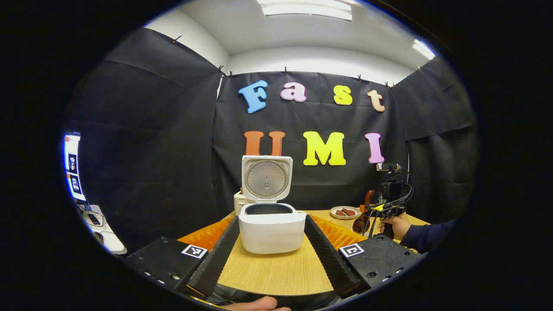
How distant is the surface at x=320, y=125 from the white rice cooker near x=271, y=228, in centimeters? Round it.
98 centimeters
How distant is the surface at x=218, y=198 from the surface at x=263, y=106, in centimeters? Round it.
95 centimeters
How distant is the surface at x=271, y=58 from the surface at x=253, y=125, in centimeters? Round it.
138 centimeters
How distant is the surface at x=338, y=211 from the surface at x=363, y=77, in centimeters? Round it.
157 centimeters
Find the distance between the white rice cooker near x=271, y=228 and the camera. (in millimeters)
350 millimeters
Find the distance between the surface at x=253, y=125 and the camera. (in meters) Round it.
1.08 meters
